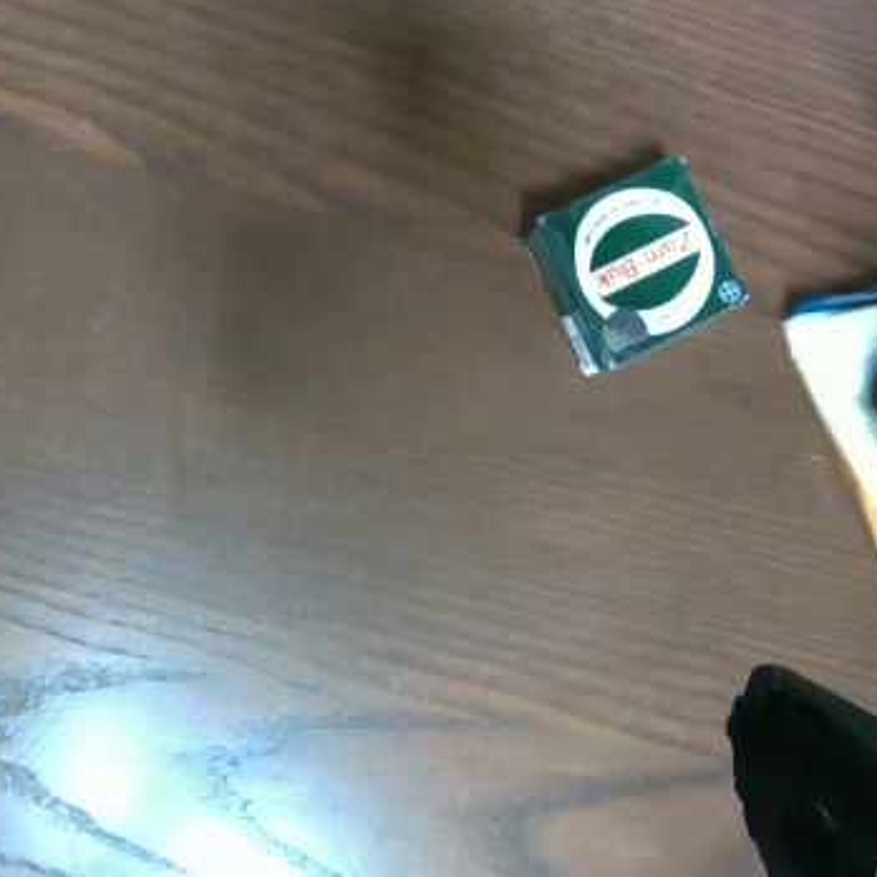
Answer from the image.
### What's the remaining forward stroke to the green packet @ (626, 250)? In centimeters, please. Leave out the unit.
23.3

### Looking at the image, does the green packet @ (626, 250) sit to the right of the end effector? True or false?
true

